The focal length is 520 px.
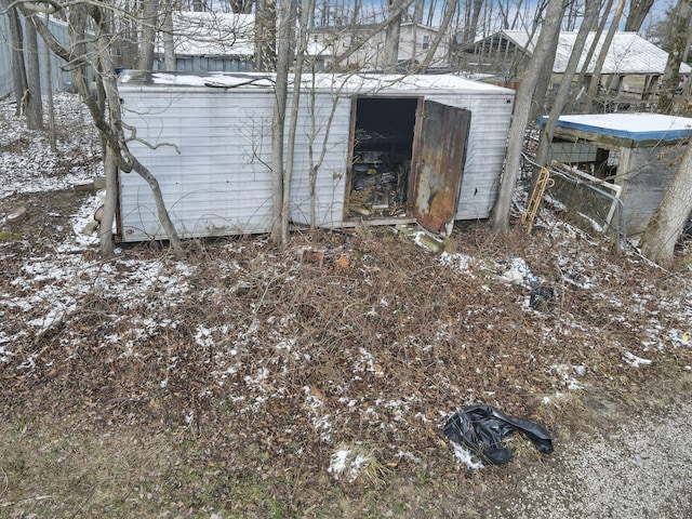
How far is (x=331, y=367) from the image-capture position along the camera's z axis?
503cm

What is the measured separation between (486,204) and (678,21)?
9253 mm

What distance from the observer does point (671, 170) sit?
28.0ft

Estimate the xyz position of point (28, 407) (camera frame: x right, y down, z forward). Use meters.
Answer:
(-2.69, 1.25, 4.42)

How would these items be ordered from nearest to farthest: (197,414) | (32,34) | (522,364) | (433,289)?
(197,414)
(522,364)
(433,289)
(32,34)

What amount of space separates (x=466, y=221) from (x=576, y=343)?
3.34 meters

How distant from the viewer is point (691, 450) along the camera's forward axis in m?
4.44

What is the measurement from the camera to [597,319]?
6199mm

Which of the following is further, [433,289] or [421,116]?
[421,116]

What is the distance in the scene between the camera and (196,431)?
4.29m

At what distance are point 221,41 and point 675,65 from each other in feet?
42.9

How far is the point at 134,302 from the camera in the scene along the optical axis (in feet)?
18.6

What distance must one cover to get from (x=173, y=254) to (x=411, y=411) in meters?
3.81

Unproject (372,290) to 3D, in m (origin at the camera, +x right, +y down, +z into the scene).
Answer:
(0.31, 0.36, 6.18)

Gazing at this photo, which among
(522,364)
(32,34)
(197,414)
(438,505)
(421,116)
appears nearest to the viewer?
(438,505)

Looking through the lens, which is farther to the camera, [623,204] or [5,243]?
[623,204]

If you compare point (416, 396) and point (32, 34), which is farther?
point (32, 34)

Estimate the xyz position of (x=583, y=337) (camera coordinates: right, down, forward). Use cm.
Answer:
(264, 87, 581)

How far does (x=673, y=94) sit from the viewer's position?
13.7m

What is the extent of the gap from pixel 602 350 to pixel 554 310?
0.76 meters

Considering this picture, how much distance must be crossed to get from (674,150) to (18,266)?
379 inches

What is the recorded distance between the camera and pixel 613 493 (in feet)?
13.0

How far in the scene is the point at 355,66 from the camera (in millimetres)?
7238
